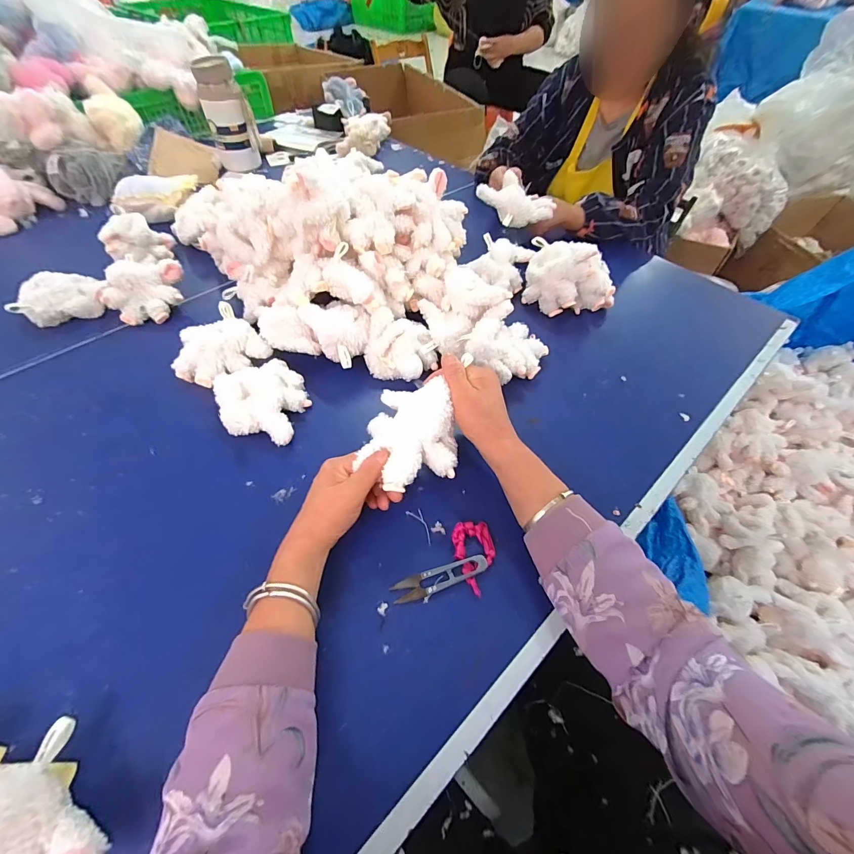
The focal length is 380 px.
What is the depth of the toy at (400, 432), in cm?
41.4
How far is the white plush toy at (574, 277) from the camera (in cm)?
64.6
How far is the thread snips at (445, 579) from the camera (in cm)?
40.0
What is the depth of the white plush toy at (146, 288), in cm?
62.4
